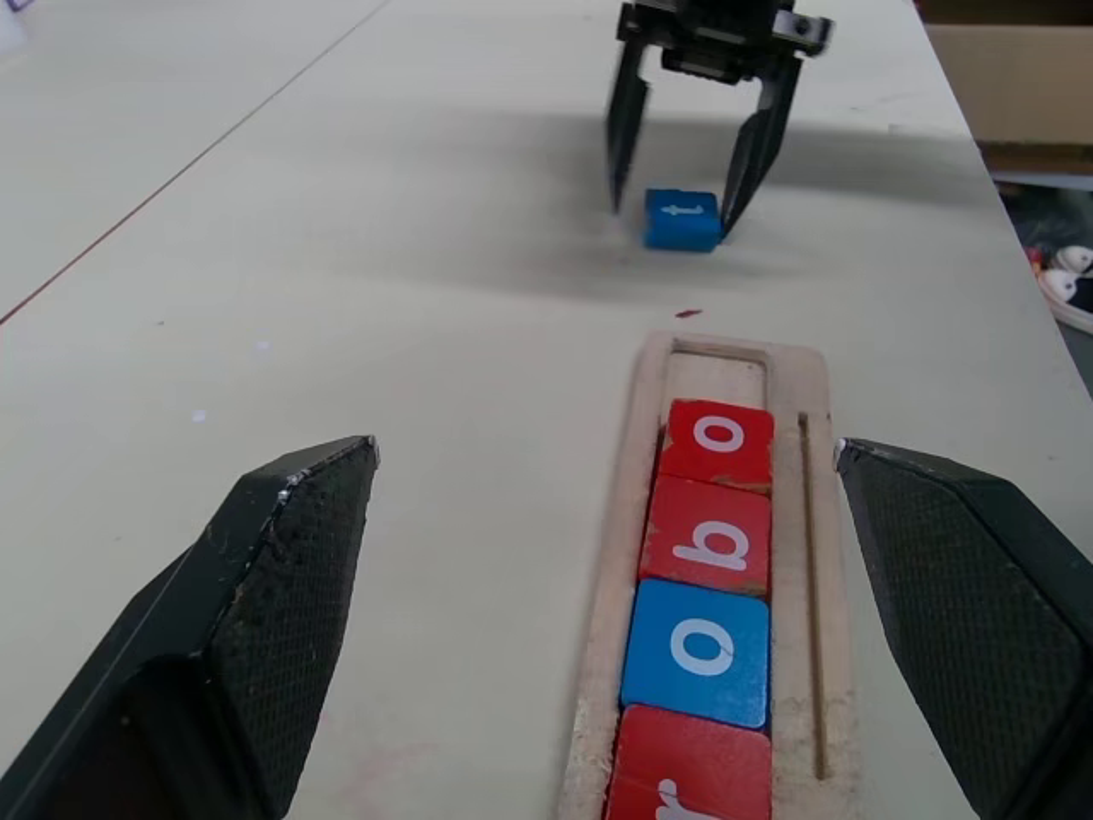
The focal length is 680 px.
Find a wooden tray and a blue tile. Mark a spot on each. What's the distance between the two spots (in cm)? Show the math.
Wooden tray: at (776, 376), depth ≈ 21.2 cm
Blue tile: at (701, 641), depth ≈ 14.7 cm
Difference across the image ≈ 7.3 cm
Depth difference = 21.2 - 14.7 = 6.5 cm
Distance = sqrt(difference across the image^2 + depth difference^2) = sqrt(7.3^2 + 6.5^2) = 9.8 cm
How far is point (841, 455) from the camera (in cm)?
10.4
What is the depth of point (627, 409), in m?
0.213
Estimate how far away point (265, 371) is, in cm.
22.8
